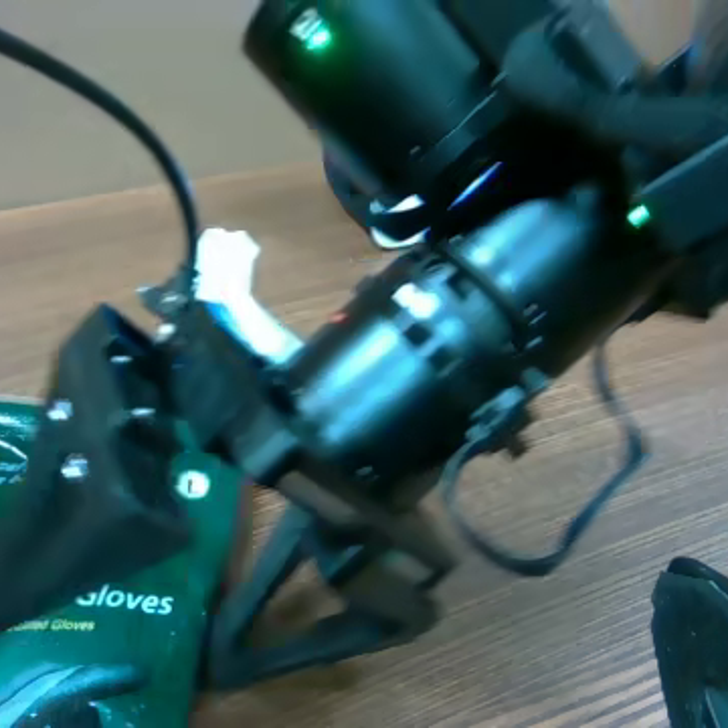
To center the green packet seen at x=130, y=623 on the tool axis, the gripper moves 6.8 centimeters to the left and 11.5 centimeters down.
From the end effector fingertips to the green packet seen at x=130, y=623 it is 16.7 centimeters.
